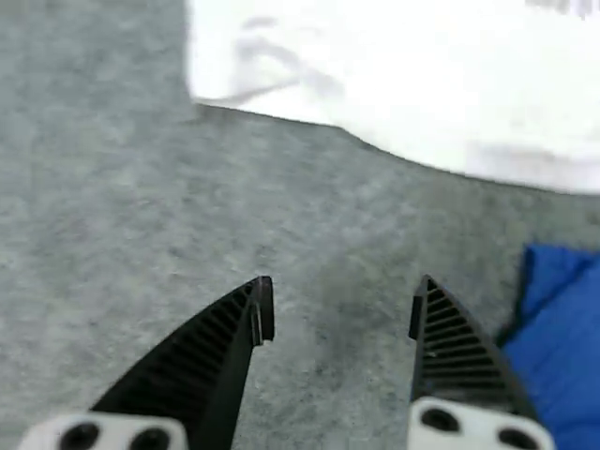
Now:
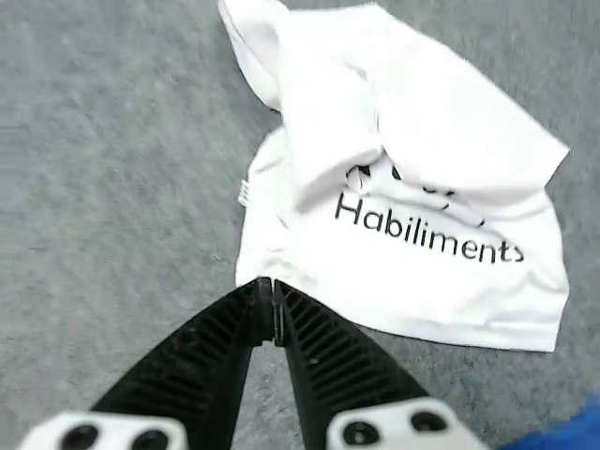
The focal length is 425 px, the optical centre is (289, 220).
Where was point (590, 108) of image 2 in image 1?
out of view
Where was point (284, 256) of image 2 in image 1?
[258, 26]
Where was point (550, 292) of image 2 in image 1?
out of view
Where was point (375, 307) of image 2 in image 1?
[426, 120]
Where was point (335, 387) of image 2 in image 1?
on the gripper
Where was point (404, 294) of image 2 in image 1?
[481, 96]
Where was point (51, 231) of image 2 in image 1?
out of view
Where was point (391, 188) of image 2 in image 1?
out of view
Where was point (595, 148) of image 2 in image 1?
out of view
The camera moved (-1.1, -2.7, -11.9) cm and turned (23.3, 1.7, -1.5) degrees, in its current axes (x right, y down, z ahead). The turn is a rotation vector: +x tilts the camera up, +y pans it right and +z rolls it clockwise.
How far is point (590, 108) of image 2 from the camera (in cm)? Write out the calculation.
In image 1: out of view, so can't triangulate
Depth ≈ 31.6 cm
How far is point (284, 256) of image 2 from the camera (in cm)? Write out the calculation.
In image 1: (258, 26)
Lens distortion: small
Corrected for the turn = (258, 26) rotated by (-23.3, -1.7, 1.5) degrees = (251, 210)
Disparity in y = 210 − 256 = -46 px
Pixels from centre = 210 − 220 = -10 px
Depth = (focal length × move down − pixels from centre × move ahead) / disparity = (425 × (-2.7) − (-10) × (-11.9)) / (-46) = (-1147.5 − 119) / (-46) = -1266.5 / (-46) = 27.5 cm
